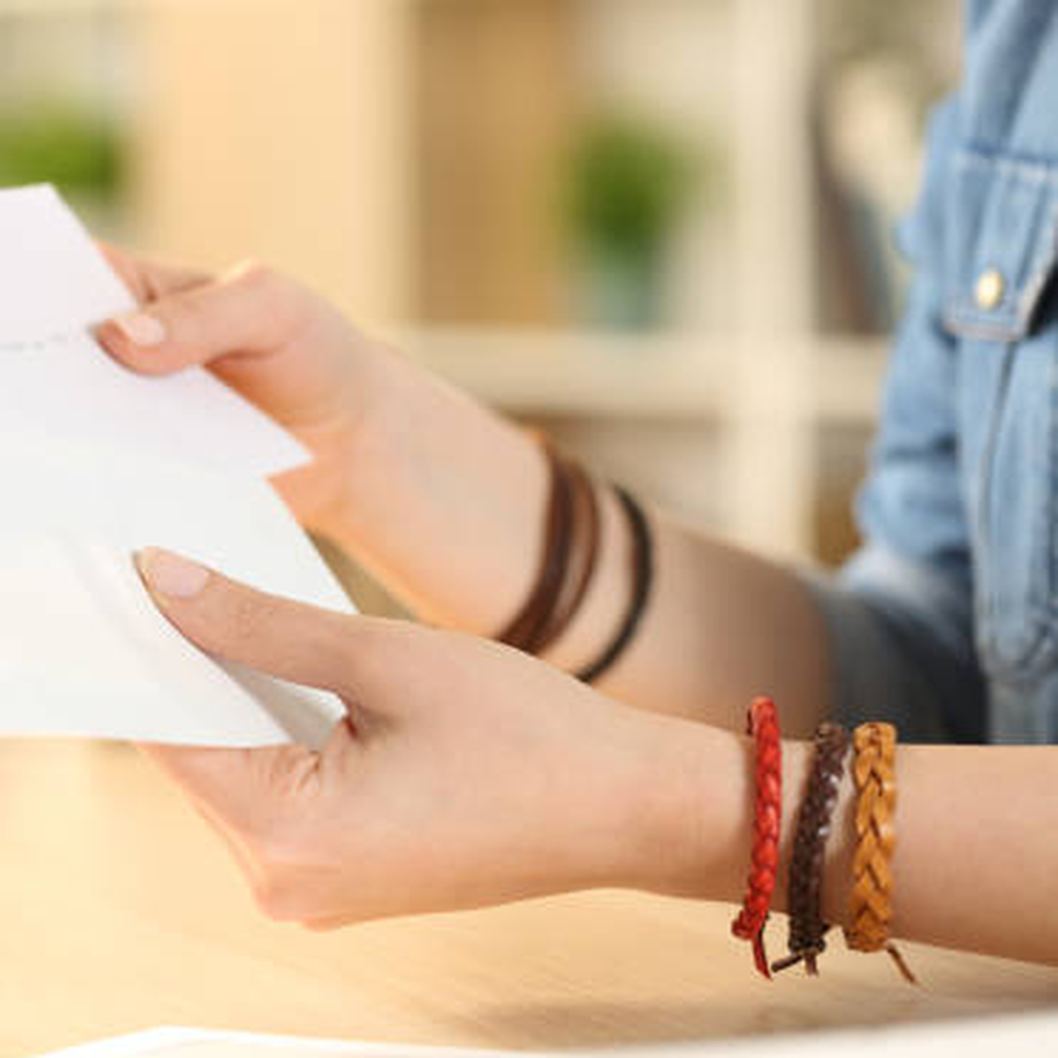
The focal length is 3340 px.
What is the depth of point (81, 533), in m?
0.812
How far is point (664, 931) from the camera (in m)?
0.890
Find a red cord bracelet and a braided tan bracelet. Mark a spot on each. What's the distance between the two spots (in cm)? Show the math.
Red cord bracelet: pixel (763, 831), depth ≈ 80.6 cm
Braided tan bracelet: pixel (874, 843), depth ≈ 80.5 cm
Offset across the image ≈ 2.7 cm
Depth offset = 80.6 - 80.5 = 0.1 cm
Total distance = sqrt(offset across the image^2 + depth offset^2) = sqrt(2.7^2 + 0.1^2) = 2.7 cm
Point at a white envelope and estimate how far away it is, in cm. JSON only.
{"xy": [27, 553], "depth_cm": 79.8}
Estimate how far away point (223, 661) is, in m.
0.810
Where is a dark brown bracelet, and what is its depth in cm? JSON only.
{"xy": [811, 848], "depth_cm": 80.9}
